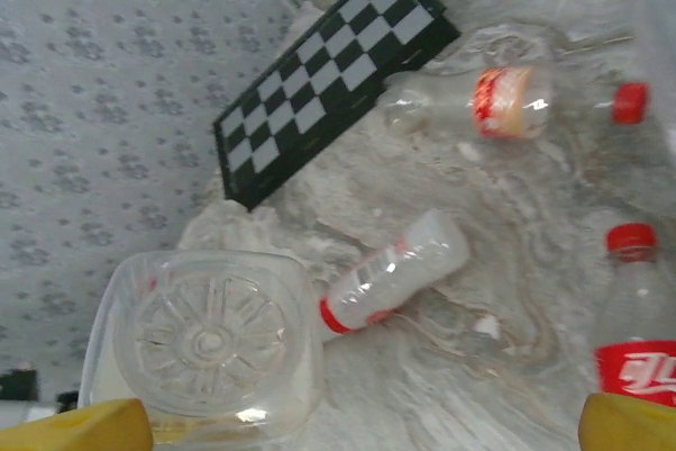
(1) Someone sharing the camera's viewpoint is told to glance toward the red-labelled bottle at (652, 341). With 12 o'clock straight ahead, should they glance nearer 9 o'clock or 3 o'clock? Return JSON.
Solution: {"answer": "3 o'clock"}
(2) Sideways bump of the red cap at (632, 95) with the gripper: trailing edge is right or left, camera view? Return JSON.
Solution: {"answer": "left"}
